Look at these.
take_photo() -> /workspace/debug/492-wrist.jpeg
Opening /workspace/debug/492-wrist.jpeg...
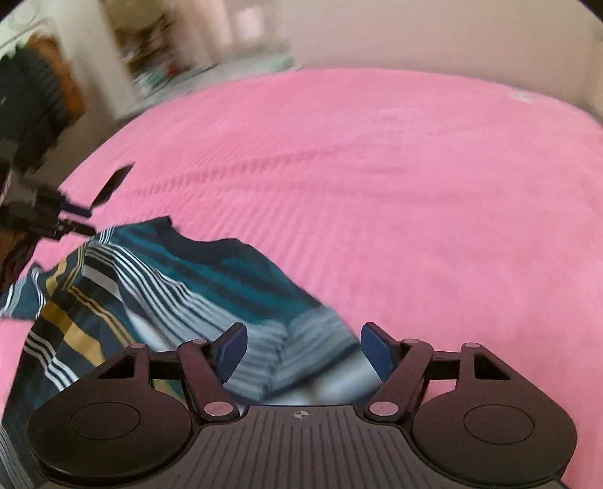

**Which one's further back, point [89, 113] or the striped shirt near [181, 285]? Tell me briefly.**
Point [89, 113] is further away.

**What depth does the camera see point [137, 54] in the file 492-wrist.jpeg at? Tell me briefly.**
Close to 55.4 inches.

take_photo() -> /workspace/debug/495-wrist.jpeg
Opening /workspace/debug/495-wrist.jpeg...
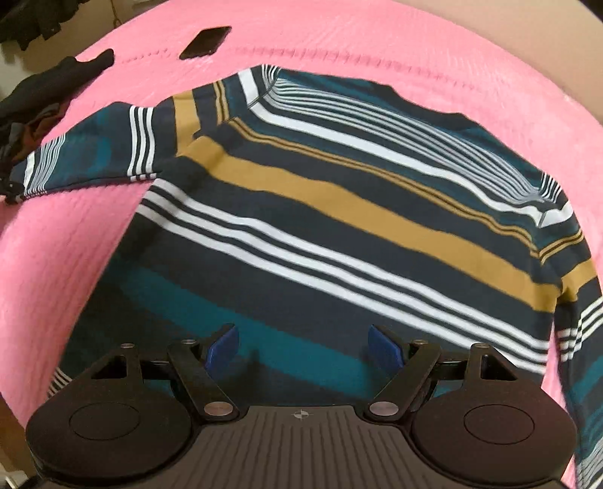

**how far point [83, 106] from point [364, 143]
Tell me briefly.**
16.7 inches

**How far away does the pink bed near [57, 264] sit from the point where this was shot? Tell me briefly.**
It's roughly 7.5 inches from the lens.

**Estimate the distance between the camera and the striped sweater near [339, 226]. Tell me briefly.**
Estimated at 8.2 inches.

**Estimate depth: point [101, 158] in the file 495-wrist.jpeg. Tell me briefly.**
Close to 9.5 inches.

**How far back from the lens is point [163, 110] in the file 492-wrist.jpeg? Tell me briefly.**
Around 34.0 inches.

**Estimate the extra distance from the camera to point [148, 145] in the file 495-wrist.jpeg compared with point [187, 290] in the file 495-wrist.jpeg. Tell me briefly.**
That's about 2.3 inches.

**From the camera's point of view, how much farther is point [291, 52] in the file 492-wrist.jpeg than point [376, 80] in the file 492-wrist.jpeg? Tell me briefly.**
Looks like 9.7 inches.

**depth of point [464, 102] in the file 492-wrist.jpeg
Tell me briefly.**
17.6 inches from the camera.

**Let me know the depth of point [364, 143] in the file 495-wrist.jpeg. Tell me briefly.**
Around 9.6 inches.

